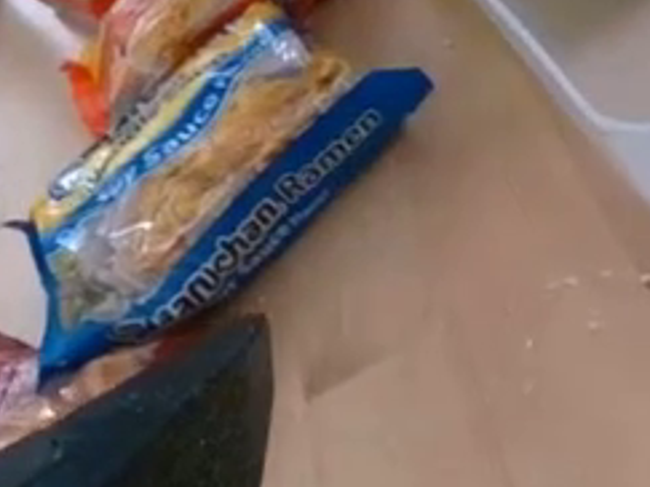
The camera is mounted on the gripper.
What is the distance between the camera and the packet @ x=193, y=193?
10.4 in.
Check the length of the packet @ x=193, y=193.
4.7 in.
